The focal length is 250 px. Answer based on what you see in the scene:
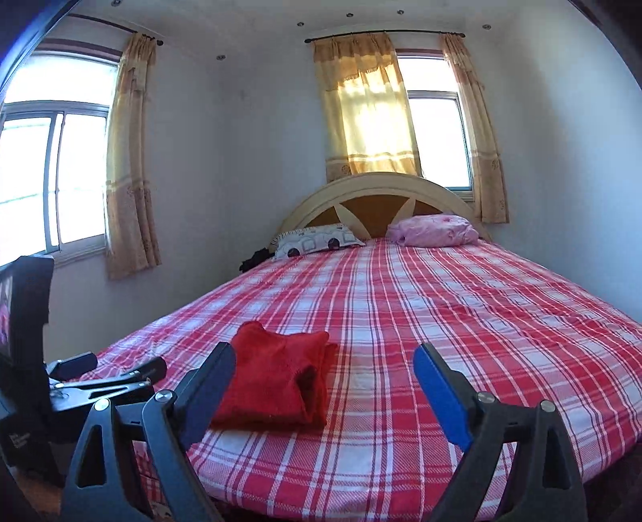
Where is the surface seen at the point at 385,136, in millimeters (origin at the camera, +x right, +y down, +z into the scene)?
(528, -1177, 1794)

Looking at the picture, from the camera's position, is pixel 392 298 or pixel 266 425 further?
pixel 392 298

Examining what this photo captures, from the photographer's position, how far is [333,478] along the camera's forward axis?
21.3cm

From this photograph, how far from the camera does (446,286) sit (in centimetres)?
76.4

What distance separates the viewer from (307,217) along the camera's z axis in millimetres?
2087

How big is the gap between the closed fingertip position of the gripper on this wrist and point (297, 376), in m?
0.231

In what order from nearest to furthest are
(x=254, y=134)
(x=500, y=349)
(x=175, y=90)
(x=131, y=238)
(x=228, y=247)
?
(x=500, y=349) < (x=131, y=238) < (x=175, y=90) < (x=254, y=134) < (x=228, y=247)

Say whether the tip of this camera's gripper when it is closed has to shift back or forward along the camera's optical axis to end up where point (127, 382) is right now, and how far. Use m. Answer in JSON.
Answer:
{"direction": "back", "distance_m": 0.019}

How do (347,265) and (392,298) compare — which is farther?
(347,265)

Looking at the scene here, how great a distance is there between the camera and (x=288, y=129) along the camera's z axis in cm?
196.1

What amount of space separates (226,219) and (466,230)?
84.05 inches

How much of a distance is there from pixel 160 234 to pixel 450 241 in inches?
77.96

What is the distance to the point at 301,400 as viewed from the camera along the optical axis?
293 mm

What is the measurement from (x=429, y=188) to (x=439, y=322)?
62.39 inches

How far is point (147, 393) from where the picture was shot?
0.105 metres

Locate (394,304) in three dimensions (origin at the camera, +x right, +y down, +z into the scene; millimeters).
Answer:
(204, 82, 682)

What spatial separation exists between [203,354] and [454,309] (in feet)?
2.107

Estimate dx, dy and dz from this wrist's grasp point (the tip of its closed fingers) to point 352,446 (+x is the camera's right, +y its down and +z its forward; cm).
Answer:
(3.6, 17.9, 12.9)

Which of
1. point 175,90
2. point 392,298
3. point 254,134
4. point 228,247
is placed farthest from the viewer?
point 228,247

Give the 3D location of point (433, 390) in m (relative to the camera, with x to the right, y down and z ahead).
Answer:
(0.050, 0.051, 0.095)

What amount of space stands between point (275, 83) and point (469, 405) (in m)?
2.695

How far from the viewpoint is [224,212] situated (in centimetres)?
226.0

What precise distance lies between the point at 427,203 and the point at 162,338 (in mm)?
1947

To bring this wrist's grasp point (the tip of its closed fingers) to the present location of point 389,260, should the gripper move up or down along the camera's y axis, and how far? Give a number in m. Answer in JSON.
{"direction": "up", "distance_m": 0.115}

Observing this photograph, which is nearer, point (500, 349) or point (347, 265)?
point (500, 349)

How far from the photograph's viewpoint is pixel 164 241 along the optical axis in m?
1.513

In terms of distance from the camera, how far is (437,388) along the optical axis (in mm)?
92
